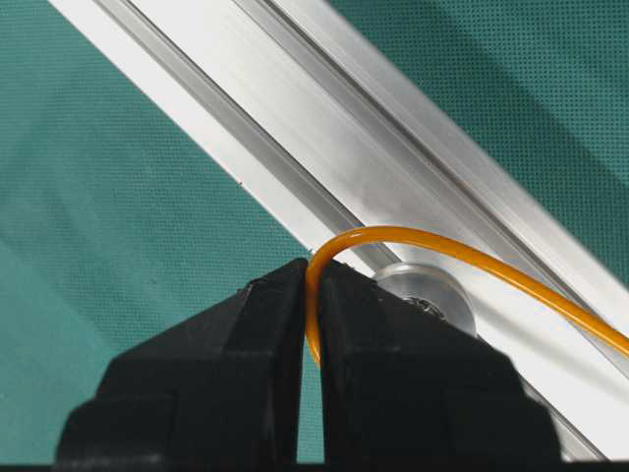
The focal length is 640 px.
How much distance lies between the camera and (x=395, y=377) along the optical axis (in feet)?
0.26

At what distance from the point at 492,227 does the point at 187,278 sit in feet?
0.38

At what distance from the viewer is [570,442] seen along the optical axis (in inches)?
7.97

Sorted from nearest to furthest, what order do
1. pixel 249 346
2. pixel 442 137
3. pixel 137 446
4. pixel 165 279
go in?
pixel 137 446 < pixel 249 346 < pixel 442 137 < pixel 165 279

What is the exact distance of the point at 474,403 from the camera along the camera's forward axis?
0.243 feet

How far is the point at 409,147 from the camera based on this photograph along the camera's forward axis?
189 mm

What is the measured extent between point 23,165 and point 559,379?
0.682ft

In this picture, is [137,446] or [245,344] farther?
[245,344]

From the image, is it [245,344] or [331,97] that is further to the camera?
[331,97]

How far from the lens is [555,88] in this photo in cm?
20.1

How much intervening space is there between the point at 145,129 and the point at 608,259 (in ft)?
0.55

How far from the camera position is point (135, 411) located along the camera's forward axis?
2.79 inches

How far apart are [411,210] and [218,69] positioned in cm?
7.3

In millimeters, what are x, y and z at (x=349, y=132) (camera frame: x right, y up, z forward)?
(12, 34, 191)

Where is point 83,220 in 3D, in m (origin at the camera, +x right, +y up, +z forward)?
(-0.088, 0.010, 0.247)

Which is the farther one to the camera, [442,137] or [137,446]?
[442,137]

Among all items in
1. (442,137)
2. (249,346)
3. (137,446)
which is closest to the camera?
(137,446)

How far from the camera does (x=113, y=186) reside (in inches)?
9.49

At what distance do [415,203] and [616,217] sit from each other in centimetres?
6.9

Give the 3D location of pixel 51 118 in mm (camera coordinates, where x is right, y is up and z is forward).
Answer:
(-98, 48, 240)

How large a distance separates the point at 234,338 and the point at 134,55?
0.14 meters

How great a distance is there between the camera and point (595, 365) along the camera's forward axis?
193 millimetres

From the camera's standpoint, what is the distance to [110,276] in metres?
0.25
